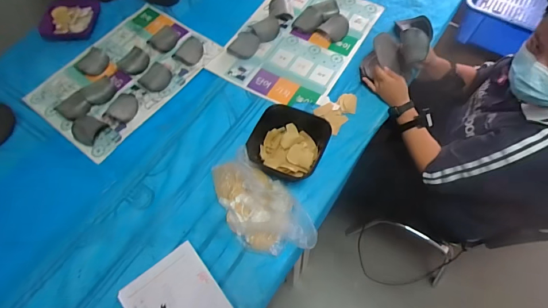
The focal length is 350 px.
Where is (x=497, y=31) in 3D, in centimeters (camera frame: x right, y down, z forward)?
(76.0, -41.5, 117.9)

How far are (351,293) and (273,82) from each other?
100.7 centimetres

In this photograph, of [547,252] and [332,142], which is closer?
[332,142]

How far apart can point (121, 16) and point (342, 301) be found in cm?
146.4

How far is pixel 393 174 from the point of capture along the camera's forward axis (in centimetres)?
124.9

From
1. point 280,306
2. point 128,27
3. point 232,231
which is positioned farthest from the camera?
point 280,306

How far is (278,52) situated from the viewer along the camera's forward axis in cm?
113.6

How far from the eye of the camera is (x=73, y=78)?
1.135m

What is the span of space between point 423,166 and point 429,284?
2.557 feet

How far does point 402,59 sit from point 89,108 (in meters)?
0.964

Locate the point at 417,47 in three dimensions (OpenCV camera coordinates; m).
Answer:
(0.384, -0.283, 0.927)

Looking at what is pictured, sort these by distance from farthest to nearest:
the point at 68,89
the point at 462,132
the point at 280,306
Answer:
1. the point at 280,306
2. the point at 68,89
3. the point at 462,132

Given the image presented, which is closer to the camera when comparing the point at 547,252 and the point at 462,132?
the point at 462,132

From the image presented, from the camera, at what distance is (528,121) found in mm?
780

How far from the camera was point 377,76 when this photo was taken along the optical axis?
0.991m

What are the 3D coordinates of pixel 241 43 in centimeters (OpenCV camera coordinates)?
(-10.8, -36.6, 115.0)

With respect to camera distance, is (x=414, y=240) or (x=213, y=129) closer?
(x=213, y=129)

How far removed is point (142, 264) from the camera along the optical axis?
2.798ft

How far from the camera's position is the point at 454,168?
2.844 feet

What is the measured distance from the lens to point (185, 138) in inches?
39.37

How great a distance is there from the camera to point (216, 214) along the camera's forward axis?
0.893m

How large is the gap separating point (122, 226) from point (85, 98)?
0.431 metres

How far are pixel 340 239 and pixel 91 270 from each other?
1045 millimetres
